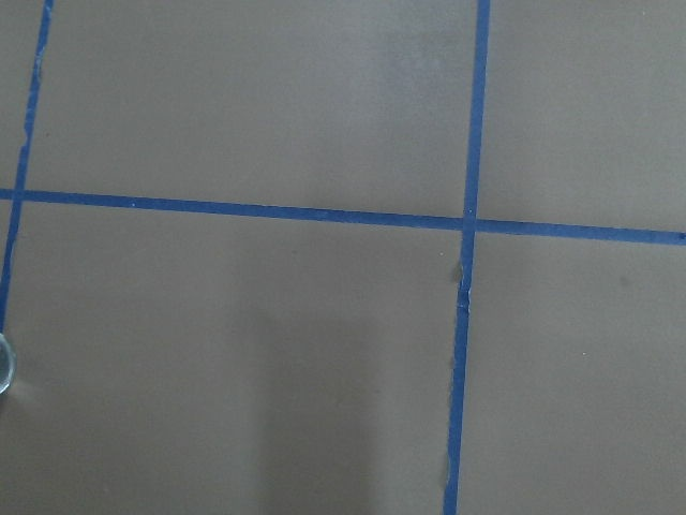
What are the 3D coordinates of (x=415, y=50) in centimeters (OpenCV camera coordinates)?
(6.0, -17.3, 42.0)

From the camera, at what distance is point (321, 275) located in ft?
1.348

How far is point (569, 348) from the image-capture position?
0.383 m

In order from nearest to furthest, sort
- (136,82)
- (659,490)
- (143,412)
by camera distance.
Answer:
(659,490) → (143,412) → (136,82)

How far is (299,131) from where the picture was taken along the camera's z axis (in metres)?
0.425

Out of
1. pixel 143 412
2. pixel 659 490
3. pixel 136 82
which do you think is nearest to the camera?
pixel 659 490

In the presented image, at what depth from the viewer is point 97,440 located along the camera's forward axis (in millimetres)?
420

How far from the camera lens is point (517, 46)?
410mm

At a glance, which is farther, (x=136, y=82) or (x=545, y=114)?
(x=136, y=82)

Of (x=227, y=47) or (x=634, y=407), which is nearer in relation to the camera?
(x=634, y=407)

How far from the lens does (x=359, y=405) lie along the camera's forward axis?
0.397m

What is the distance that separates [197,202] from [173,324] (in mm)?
107

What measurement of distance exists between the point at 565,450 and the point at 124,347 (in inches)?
14.42

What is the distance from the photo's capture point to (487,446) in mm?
383

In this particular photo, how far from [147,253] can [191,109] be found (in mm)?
132

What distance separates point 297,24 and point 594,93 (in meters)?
0.256

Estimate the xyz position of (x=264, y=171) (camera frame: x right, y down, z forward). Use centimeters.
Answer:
(-6.9, -7.3, 42.5)

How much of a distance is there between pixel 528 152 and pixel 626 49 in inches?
4.53

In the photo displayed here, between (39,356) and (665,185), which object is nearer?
(665,185)

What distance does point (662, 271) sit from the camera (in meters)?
0.381

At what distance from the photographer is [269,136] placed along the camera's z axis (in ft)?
1.403

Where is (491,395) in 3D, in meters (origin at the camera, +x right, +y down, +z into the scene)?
(0.115, 0.109, 0.386)

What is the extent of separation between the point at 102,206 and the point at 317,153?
19.8 cm
